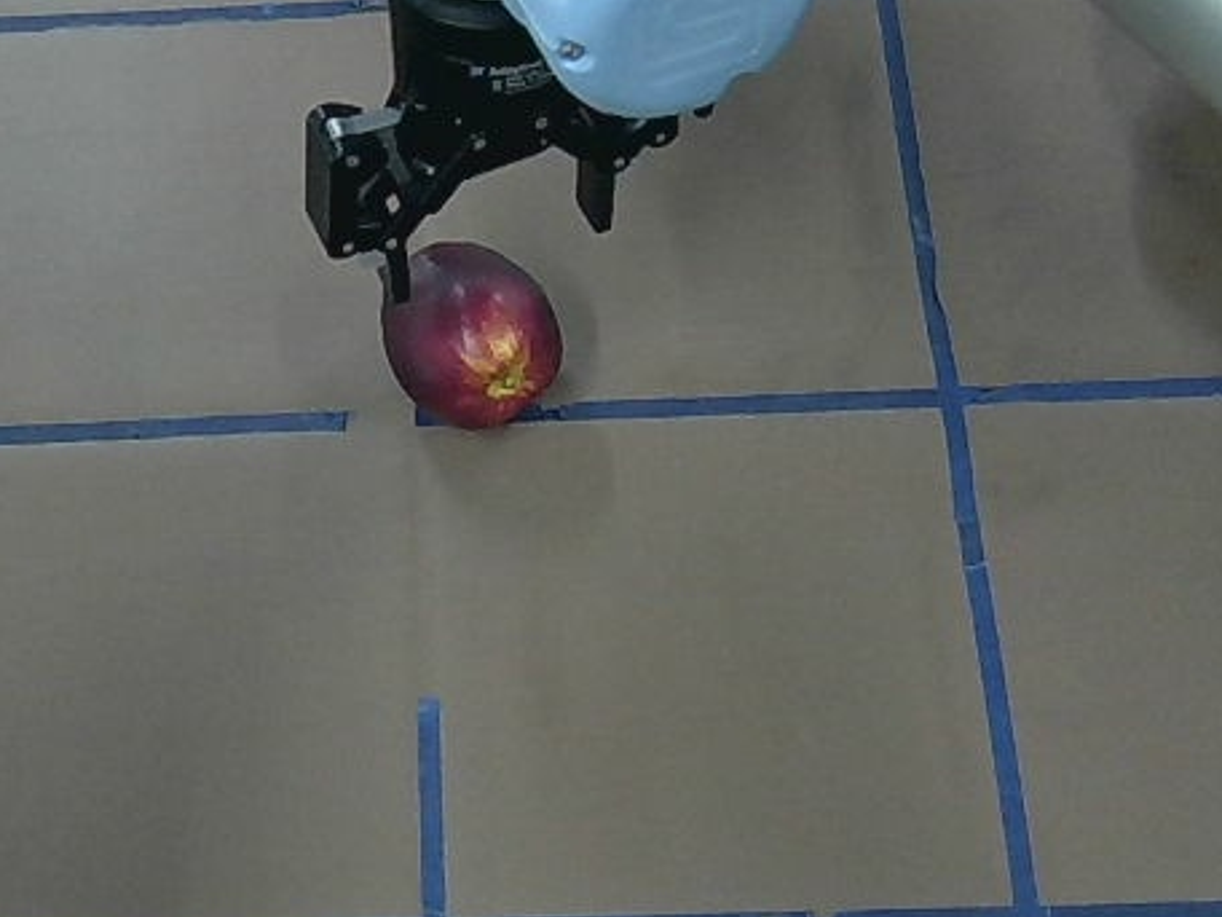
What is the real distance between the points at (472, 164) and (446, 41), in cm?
7.6
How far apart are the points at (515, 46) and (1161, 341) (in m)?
0.403
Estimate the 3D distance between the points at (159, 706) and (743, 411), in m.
0.301
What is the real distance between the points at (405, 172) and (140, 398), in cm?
22.8
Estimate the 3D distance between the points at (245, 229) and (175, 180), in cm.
4.5
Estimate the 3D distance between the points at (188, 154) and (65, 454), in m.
0.174
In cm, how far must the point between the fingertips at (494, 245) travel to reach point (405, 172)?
7.6
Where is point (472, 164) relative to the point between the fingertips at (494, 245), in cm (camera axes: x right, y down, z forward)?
-1.3, -2.2, -7.6
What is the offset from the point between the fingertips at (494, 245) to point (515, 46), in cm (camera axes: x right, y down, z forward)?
-0.1, -5.3, -14.5
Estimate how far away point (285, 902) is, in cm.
79.6
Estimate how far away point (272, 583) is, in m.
0.857
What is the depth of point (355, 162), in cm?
69.5
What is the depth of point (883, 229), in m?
0.908
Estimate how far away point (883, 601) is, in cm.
83.6
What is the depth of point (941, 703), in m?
0.816
